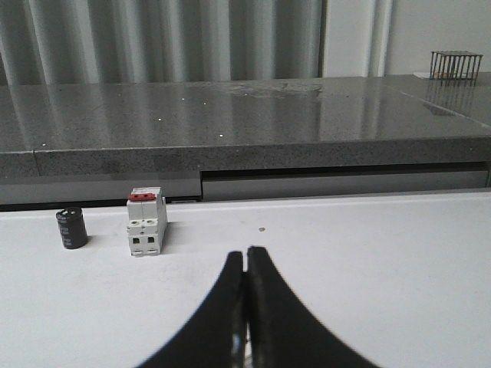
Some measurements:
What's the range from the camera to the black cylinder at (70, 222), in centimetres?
46.6 cm
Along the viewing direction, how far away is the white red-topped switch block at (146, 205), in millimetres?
452 mm
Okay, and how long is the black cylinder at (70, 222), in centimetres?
5.2 cm
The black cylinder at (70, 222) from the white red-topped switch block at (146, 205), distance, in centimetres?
9.8 cm
